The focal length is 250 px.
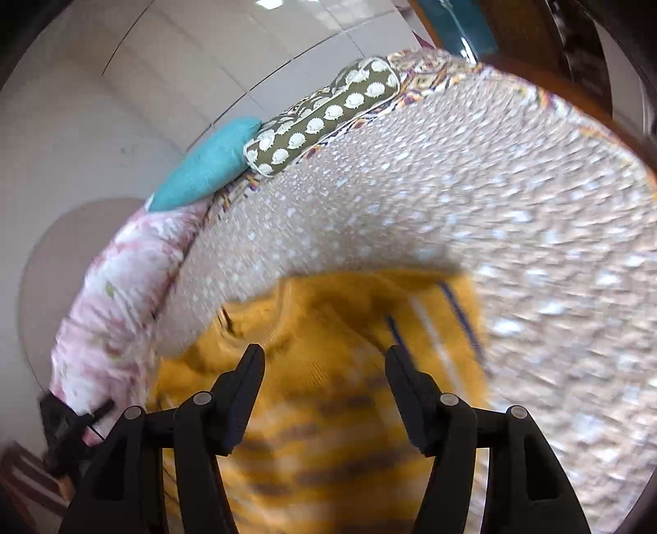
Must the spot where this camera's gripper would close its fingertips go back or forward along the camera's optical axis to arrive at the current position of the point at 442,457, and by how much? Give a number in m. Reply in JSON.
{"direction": "back", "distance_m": 0.081}

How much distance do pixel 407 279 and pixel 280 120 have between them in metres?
0.525

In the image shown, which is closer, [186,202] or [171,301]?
[171,301]

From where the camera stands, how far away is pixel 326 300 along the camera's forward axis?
0.207 m

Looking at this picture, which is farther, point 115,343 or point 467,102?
point 115,343

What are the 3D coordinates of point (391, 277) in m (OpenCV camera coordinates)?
(0.051, -0.004, 0.185)

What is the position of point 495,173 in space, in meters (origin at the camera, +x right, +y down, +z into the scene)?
(0.168, -0.108, 0.190)

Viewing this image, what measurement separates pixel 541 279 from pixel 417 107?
380 mm

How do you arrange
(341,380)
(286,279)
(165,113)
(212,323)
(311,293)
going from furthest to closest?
(165,113) → (212,323) → (286,279) → (311,293) → (341,380)

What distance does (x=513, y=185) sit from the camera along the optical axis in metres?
0.171

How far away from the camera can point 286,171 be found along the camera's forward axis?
49.7 cm

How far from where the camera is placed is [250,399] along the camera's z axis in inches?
3.46

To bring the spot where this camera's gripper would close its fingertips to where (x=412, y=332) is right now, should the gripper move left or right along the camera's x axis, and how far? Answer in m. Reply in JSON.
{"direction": "right", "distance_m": 0.057}

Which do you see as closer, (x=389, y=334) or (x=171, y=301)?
(x=389, y=334)

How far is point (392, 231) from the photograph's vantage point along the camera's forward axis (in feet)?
0.767

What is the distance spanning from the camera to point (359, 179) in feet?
1.029

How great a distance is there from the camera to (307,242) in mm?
308

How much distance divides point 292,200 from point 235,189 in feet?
1.435

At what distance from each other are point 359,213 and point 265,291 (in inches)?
5.69

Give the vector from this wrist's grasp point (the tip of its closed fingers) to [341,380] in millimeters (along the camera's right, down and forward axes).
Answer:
(10, 31, 36)

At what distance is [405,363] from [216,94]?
2116 millimetres

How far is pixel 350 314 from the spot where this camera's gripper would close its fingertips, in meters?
0.066

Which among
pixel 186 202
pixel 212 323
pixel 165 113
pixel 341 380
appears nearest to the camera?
pixel 341 380

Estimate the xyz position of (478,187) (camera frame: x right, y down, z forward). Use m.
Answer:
(0.147, -0.091, 0.196)

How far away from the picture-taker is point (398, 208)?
0.804ft

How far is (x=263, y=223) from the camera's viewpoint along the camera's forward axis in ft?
1.358

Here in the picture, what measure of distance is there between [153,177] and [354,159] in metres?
1.938
